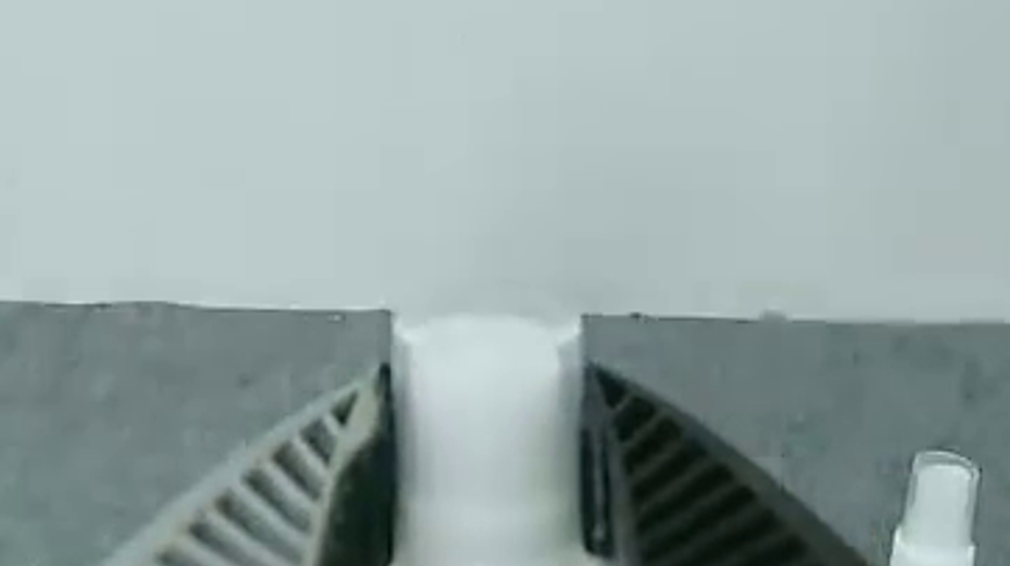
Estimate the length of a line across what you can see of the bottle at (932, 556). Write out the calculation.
Actual span ~ 2.2 cm
Endpoints: (892, 555), (973, 559)
Apparent span = sqrt((973 - 892)**2 + (559 - 555)**2) = 81 px
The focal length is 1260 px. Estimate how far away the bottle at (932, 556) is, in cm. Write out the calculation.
Depth = focal length * actual span / apparent span = 1260 * 2.2 / 81 = 34.2 cm
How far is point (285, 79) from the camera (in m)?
0.540
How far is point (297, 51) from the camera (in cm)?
53.4
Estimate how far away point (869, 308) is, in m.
0.630
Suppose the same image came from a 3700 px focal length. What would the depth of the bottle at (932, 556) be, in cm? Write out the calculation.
Depth = focal length * actual span / apparent span = 3700 * 2.2 / 81 = 100.5 cm
